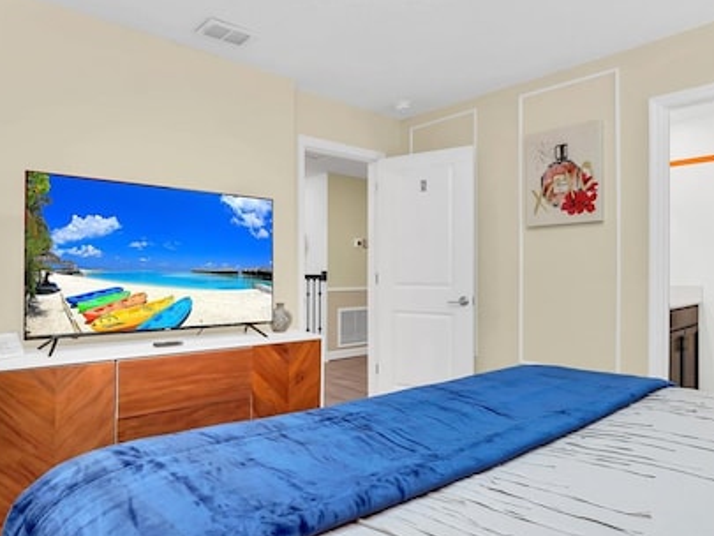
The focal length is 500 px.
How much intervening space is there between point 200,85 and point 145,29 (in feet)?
1.36

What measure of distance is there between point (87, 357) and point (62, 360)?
11cm

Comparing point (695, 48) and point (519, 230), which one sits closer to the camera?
point (695, 48)

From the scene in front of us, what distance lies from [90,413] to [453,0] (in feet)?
8.46

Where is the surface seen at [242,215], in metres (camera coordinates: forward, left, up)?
(2.94, 0.69, 0.30)

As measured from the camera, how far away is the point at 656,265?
3097 millimetres

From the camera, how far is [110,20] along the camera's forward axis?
2641mm

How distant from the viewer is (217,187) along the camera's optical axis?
122 inches

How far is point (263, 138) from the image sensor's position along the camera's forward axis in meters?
3.34

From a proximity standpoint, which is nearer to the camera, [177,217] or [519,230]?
[177,217]

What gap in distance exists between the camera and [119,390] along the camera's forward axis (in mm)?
2076

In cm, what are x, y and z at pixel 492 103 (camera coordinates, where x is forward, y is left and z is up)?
(388, -99, 122)

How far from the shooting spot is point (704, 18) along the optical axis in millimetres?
2898

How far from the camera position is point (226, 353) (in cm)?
246

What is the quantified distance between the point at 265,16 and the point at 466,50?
1249 mm

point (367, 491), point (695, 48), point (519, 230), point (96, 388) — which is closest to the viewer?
point (367, 491)

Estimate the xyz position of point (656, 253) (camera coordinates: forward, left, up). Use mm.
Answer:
(3095, -1735, 82)

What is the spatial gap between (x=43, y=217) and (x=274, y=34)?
1.61 meters

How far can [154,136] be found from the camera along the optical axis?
9.23 ft

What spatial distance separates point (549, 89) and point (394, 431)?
312cm

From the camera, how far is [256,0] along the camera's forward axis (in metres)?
2.53

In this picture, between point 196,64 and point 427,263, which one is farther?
point 427,263

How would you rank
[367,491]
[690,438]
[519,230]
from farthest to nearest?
[519,230]
[690,438]
[367,491]
